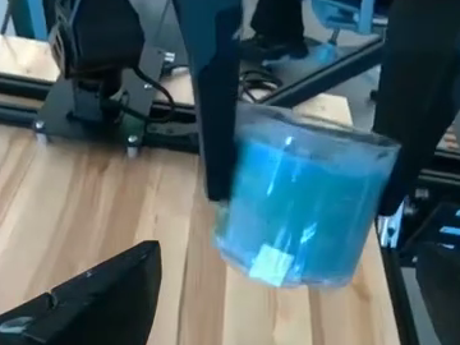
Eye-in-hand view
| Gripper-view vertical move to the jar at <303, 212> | Up |
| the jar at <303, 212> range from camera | 4 inches |
